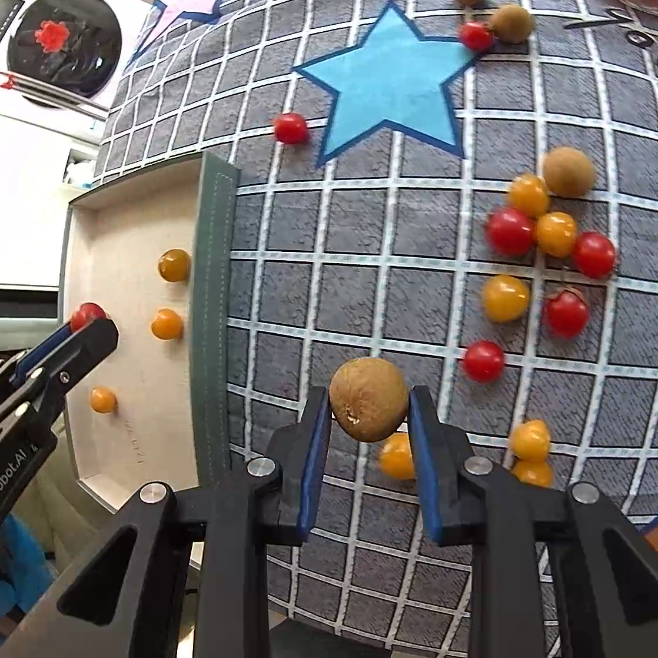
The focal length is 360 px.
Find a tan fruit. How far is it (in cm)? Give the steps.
Pixel: (368, 388)
Edges: (368, 358), (368, 442)
Size in pixels = 442 - 358 = 84 px
Real size: about 2.7 cm
Depth = focal length * real size / size in pixels = 360 * 2.7 / 84 = 11.6 cm
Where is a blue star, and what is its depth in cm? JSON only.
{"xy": [391, 79], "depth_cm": 18.8}
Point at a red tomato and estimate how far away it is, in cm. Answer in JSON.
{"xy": [482, 358], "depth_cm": 15.6}
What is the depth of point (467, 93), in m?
0.172
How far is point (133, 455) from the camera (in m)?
0.258
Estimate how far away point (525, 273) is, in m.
0.164
